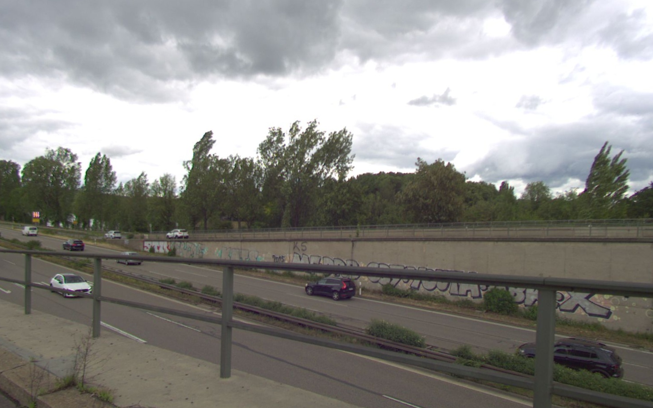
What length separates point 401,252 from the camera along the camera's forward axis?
1492 inches

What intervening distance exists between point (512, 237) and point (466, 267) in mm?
7418

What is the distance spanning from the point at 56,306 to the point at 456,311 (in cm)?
2765

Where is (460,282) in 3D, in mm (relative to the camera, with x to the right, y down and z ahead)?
(10262, 5890, 34686)

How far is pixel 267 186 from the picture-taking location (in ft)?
220

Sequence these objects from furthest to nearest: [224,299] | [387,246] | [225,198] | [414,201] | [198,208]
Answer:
[198,208], [225,198], [414,201], [387,246], [224,299]

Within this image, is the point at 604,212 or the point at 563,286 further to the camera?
the point at 604,212

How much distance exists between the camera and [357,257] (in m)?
40.7

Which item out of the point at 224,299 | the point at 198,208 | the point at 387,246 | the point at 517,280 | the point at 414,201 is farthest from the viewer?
the point at 198,208

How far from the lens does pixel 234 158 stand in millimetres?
67476

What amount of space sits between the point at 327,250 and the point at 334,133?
26.4 metres

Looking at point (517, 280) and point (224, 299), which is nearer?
point (224, 299)

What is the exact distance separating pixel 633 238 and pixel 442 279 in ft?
41.5

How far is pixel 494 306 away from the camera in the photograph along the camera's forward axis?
32.2m

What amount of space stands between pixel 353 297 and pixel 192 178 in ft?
148

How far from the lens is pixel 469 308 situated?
33614 mm

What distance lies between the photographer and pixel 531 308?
31.3 m

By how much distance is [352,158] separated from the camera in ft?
232

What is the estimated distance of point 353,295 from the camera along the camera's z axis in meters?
34.3

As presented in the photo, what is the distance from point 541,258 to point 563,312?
12.1 ft

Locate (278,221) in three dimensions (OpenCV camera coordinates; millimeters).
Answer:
(-8045, 2788, 73343)

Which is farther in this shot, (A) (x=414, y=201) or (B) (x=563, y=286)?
(A) (x=414, y=201)

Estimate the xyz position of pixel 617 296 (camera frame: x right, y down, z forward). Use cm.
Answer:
(1798, 562, 2846)
